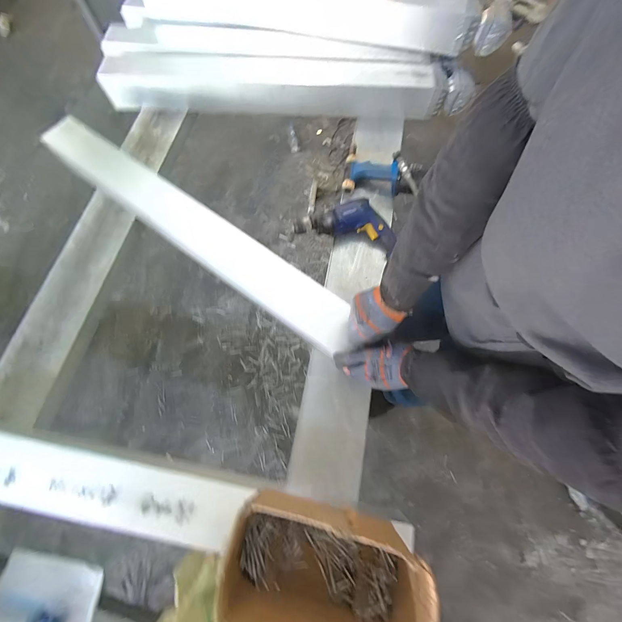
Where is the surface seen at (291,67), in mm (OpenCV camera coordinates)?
(-58, -704, 867)

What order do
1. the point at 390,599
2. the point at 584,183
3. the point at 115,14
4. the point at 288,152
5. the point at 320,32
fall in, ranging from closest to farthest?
the point at 584,183 → the point at 390,599 → the point at 320,32 → the point at 288,152 → the point at 115,14

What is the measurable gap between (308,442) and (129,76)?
1098mm

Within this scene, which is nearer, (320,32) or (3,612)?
(3,612)

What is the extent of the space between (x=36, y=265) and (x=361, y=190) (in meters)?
1.760

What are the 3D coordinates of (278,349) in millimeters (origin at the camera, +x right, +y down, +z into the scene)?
(-144, 171, 1346)

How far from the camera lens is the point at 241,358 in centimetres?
135.1

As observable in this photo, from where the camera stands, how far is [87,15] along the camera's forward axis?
1.788 meters

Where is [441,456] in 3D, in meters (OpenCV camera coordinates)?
(0.522, 0.580, 1.198)

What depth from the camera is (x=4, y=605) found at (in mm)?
566

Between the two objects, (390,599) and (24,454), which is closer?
(390,599)

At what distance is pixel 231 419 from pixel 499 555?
3.647 ft

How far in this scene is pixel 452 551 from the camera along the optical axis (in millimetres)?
1075

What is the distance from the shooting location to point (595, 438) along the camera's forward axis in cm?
28.5

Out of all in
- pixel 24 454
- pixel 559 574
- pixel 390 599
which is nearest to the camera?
pixel 390 599

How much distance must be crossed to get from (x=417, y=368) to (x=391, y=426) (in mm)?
850

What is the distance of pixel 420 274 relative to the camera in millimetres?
472

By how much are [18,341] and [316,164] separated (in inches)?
58.83

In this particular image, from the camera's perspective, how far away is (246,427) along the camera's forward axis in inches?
49.25

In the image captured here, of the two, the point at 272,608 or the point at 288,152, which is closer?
the point at 272,608

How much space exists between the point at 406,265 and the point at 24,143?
2331mm

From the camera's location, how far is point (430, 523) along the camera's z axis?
3.673 feet

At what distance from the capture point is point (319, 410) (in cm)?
64.4
